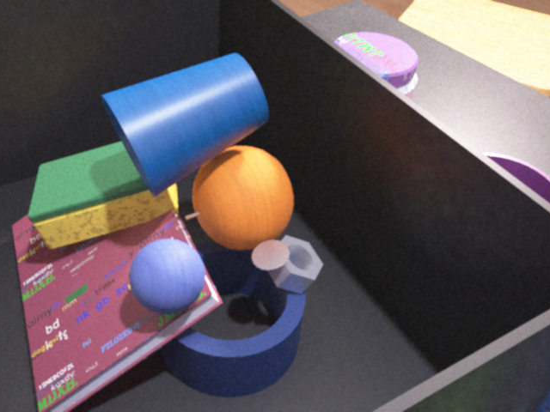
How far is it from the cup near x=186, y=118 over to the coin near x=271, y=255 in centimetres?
10.4 centimeters
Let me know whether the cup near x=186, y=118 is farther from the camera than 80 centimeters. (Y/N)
N
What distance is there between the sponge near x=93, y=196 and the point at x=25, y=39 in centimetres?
15.9 centimeters
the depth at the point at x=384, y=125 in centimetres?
38.2 centimeters
